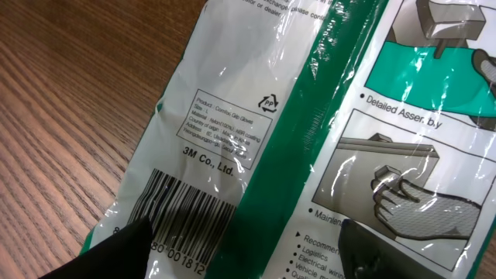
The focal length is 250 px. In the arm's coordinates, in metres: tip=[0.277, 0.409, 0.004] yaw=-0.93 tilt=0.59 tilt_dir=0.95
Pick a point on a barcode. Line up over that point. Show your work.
Barcode: pixel (190, 216)
Going straight down, the gripper lands at: (248, 227)
Gap right in the picture ≈ -0.023 m
Gap up in the picture ≈ 0.004 m
Picture right, in the arm's axes = (cos(yaw), sin(yaw)) = (cos(-0.93), sin(-0.93)) = (0.598, -0.802)
Picture up, in the arm's axes = (-sin(yaw), cos(yaw)) = (0.802, 0.598)
Move = gap right × picture right + gap up × picture up = -0.023 × (0.598, -0.802) + 0.004 × (0.802, 0.598) = (-0.011, 0.021) m
Target = tip + move = (0.277, 0.409) + (-0.011, 0.021) = (0.266, 0.430) m
Distance to move = √((-0.011)² + 0.021²) = 0.024 m
Lined up to begin with (within 0.02 m)? 0.024 ≥ 0.02, so no
